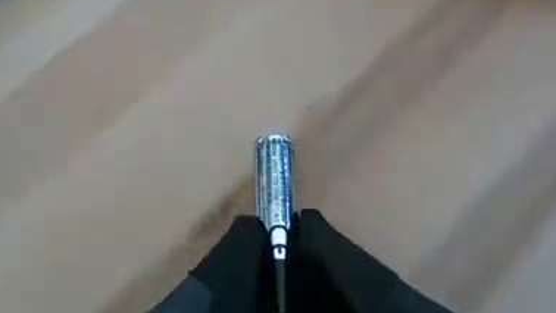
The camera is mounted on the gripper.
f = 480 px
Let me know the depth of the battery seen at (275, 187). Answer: Approximately 3.2 inches
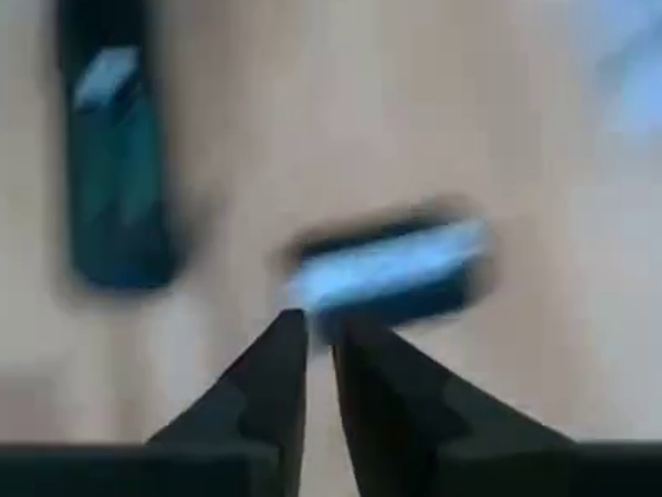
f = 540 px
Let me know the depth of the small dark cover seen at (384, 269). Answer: Approximately 7.8 inches
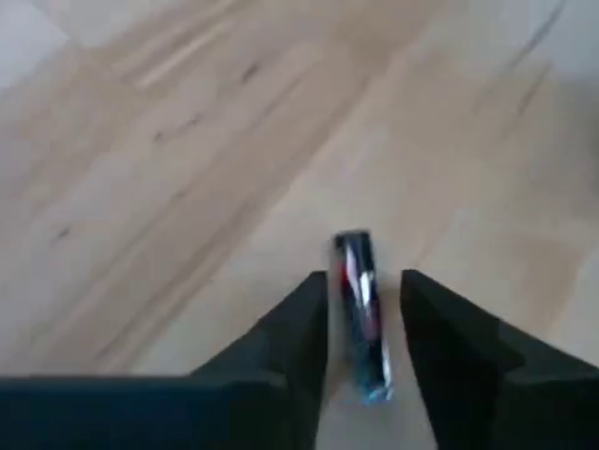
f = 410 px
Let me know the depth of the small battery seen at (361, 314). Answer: Approximately 3.8 inches
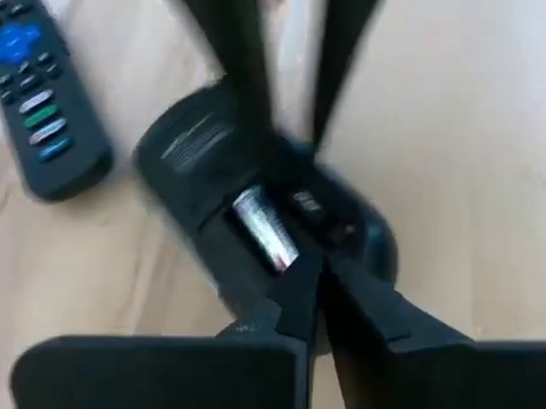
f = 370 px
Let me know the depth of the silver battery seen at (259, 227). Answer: Approximately 4.8 inches
